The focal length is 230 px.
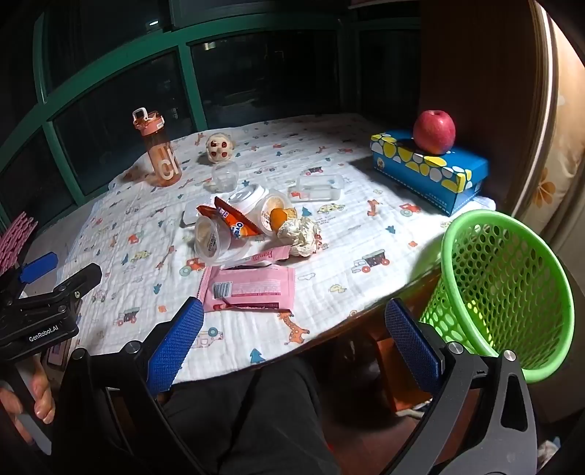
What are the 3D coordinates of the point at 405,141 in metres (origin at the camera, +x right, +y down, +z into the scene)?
(0.227, -0.193, 0.392)

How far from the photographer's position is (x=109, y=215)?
1.636ft

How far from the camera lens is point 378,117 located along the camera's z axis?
30.53 inches

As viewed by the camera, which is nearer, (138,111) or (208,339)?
(208,339)

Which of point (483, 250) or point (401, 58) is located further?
point (401, 58)

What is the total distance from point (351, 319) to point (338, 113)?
88.3 centimetres

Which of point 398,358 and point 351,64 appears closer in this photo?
point 398,358

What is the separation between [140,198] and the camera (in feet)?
1.749

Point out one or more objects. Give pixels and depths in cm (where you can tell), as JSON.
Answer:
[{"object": "orange packet", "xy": [234, 223], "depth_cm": 31.1}, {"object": "clear tipped cup", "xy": [212, 238]}, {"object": "pink wrapper", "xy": [252, 289], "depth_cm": 26.1}, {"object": "apple", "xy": [434, 132], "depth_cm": 30.3}, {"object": "blue box", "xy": [439, 175], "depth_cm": 31.4}, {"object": "green basket", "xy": [512, 292]}]

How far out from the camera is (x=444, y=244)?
0.749ft

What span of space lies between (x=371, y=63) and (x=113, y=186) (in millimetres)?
1102

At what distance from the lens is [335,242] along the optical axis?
1.080ft

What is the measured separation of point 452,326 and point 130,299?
0.459 meters

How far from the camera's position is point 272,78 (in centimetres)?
69.4

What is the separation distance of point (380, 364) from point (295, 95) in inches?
37.02

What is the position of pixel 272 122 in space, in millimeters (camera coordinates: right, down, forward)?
(-84, -435, 786)

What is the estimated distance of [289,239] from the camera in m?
0.293

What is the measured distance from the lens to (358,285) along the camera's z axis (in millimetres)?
267
